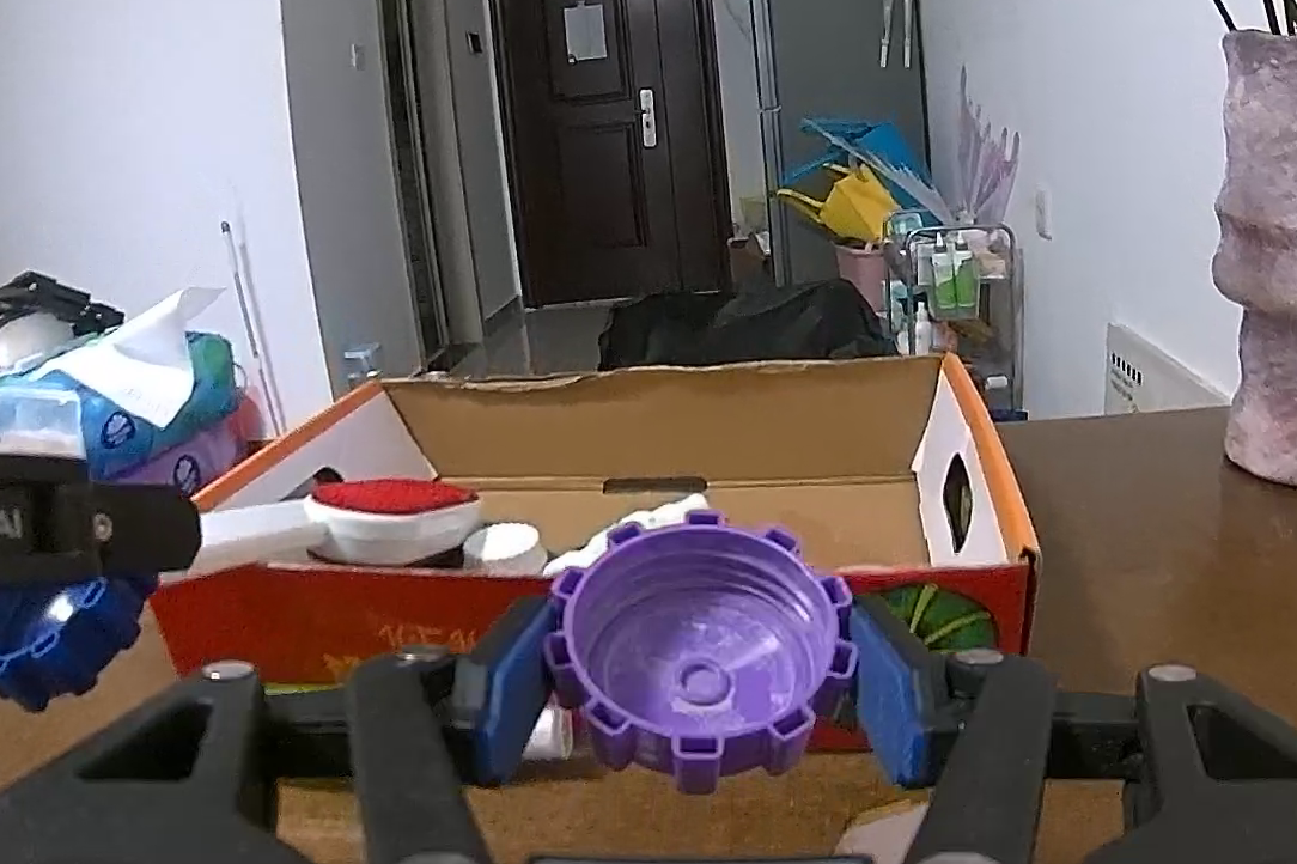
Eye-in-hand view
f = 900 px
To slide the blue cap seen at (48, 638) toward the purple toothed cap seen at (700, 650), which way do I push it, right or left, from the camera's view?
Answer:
Right.
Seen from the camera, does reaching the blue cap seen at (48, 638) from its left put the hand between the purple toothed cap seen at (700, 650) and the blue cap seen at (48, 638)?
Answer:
No.
